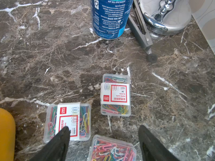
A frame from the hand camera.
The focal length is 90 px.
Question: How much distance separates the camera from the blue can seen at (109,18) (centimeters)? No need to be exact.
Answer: About 17 centimetres

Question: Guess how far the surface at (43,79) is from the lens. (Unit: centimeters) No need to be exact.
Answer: About 18 centimetres

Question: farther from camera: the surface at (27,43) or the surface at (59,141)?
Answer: The surface at (27,43)

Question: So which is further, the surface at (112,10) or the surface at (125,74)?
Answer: The surface at (125,74)

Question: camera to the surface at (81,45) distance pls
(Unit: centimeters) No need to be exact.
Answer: About 21 centimetres

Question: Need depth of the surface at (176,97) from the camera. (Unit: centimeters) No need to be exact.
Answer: About 20 centimetres

